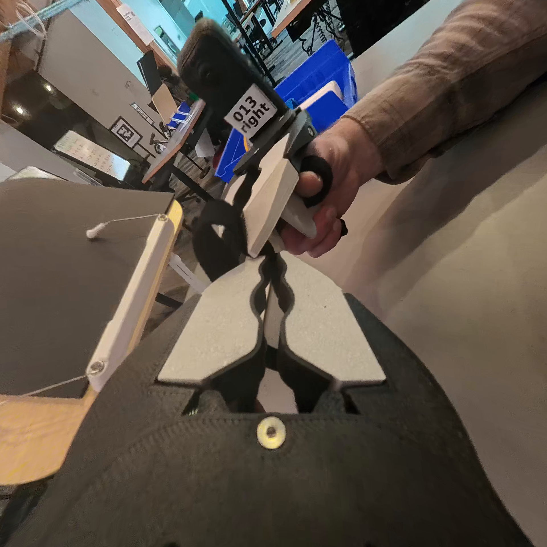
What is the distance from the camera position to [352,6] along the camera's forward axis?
1.25 m

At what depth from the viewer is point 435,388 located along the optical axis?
0.201 feet

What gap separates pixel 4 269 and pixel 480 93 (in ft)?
1.72

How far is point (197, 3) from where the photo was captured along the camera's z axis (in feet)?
15.78

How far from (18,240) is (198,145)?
12.044ft

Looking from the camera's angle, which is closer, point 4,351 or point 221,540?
point 221,540

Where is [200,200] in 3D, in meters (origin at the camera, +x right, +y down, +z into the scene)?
(-1.010, -1.002, 3.173)

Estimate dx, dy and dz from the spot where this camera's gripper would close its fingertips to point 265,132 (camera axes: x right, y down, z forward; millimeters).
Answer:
(-8, -117, 65)

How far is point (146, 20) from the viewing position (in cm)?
490.1

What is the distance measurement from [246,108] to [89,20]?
7.64m

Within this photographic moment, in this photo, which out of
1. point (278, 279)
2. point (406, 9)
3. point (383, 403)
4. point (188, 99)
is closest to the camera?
point (383, 403)

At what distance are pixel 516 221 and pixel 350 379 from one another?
26.2 cm

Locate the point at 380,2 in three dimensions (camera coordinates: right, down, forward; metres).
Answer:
(0.867, -2.201, 1.865)

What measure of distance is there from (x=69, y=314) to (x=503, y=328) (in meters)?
0.40

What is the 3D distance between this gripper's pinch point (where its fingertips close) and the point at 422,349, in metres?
0.17

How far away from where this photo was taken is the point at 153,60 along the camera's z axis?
6.599ft

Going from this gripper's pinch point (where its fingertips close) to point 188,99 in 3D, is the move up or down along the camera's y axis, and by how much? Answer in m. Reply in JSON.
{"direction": "up", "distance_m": 2.120}

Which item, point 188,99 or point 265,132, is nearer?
point 265,132

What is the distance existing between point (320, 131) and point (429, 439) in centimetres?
46.3

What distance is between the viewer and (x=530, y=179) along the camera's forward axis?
0.22 meters

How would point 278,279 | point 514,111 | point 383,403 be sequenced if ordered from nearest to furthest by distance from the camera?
point 383,403, point 278,279, point 514,111

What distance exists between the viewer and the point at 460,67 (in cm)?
20.7

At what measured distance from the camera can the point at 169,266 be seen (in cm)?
275.3

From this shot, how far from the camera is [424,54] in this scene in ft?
0.72

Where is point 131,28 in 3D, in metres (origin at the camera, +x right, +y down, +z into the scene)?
(-1.957, -3.368, 3.157)

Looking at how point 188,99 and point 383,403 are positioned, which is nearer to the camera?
point 383,403

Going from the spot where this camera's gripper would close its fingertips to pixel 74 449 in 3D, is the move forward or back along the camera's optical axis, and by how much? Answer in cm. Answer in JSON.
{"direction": "back", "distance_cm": 9.3}
